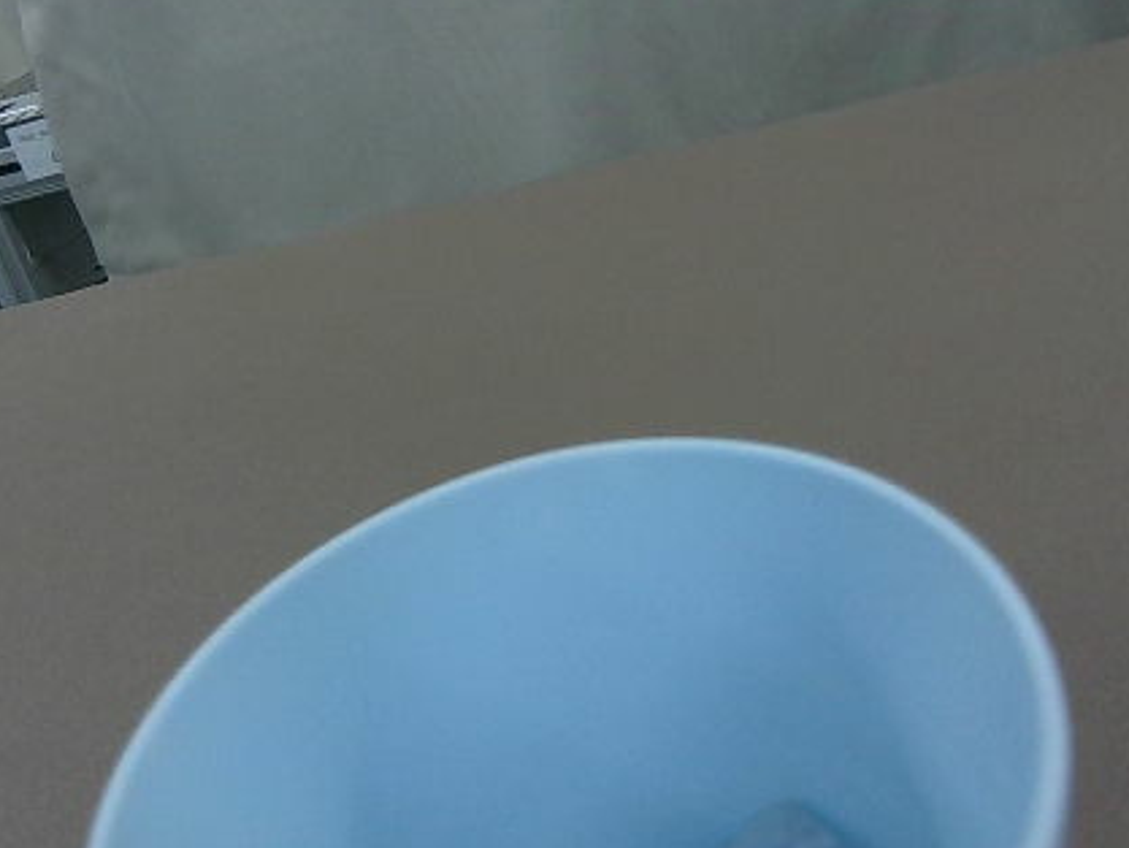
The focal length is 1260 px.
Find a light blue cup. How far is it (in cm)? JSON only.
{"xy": [532, 686], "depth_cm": 17.0}
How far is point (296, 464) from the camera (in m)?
0.329
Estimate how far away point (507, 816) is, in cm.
17.1
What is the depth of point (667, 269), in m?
0.376
